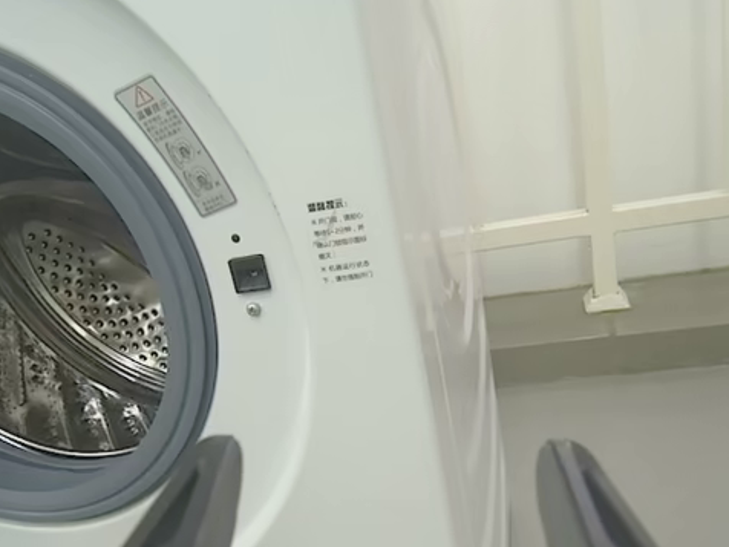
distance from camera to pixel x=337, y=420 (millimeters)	439
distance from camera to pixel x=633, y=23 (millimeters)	1126
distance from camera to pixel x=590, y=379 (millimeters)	1192
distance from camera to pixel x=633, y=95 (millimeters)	1161
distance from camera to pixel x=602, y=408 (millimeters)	1104
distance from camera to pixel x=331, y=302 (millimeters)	414
